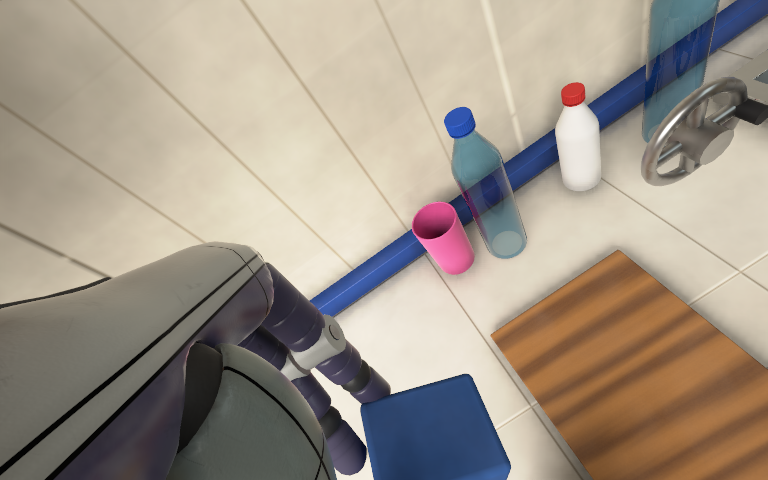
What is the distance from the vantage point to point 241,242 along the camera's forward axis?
0.56m

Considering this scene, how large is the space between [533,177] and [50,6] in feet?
2.14

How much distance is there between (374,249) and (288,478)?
1.981ft

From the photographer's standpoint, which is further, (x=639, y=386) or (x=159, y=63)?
(x=639, y=386)

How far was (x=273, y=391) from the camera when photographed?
0.260 ft

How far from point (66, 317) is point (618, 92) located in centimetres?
77.3

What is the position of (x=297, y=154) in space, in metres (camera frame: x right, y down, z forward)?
(-0.114, -0.112, 0.507)

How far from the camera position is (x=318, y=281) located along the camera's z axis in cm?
67.5

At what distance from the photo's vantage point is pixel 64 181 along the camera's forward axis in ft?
1.38

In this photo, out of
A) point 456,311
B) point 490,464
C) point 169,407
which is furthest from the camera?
point 456,311

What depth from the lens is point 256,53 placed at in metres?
0.41

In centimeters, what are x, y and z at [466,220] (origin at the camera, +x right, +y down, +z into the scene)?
(14.5, -3.4, 67.8)

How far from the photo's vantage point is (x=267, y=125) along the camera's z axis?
0.47 metres

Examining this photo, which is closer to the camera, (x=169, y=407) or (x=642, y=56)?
(x=169, y=407)

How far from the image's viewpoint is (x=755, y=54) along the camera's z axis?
0.61m

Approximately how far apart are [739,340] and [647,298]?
0.308ft

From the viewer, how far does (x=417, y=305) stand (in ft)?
2.10

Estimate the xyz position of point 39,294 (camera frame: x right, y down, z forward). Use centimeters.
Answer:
(-44.0, 7.0, 49.2)

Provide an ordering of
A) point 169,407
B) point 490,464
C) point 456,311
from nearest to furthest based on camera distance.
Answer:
point 169,407 → point 490,464 → point 456,311

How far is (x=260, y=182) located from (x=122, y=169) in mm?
152

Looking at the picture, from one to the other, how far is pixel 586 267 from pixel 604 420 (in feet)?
0.68

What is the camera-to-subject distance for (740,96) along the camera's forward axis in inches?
16.96

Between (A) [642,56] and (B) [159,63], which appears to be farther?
(A) [642,56]
